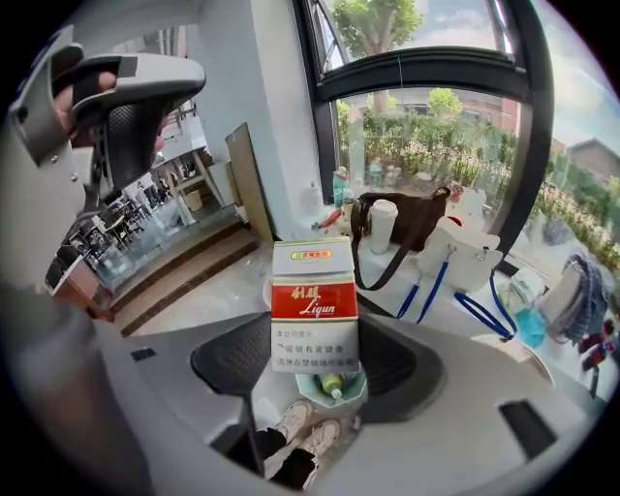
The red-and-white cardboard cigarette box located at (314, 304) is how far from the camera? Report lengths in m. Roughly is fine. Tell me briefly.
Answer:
Approximately 0.09 m.
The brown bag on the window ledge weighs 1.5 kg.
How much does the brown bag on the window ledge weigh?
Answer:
1.5 kg
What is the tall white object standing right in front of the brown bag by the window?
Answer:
A white cup or tumbler
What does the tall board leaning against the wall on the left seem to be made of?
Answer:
It seems to be made of wood.
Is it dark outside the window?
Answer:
No, it is bright daylight outside.
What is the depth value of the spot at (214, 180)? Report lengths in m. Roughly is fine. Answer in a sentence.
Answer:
The spot at (214, 180) sits about 1.34 m away.
